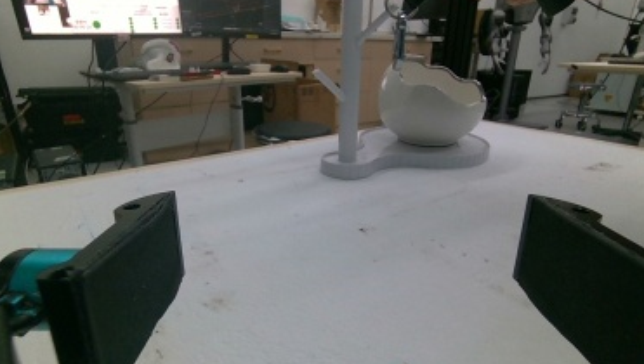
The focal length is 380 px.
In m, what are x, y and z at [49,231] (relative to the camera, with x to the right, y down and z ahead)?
(-0.209, 0.038, 0.280)

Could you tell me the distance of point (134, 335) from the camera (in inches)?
2.65

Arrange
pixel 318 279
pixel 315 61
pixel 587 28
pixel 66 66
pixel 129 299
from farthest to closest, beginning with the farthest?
pixel 587 28
pixel 315 61
pixel 66 66
pixel 318 279
pixel 129 299

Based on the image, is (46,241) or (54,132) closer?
(46,241)

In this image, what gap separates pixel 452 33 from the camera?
202.4 centimetres

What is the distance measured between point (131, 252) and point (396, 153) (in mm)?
413

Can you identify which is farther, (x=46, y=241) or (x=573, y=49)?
(x=573, y=49)

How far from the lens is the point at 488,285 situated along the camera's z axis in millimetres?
236

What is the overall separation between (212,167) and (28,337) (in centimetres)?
28.2

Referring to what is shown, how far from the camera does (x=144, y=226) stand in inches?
2.83

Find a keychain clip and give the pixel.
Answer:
(398, 28)

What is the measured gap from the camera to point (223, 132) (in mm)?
2016

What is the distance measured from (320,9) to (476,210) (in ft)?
8.262

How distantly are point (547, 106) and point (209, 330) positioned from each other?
400.4 centimetres

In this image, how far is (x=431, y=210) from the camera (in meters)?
0.348

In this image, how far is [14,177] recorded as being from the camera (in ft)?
4.184

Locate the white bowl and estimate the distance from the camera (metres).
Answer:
(427, 104), 0.436 metres

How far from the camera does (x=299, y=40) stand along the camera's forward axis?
234.0cm

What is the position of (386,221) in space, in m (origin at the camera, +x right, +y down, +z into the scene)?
(0.054, 0.033, 0.322)
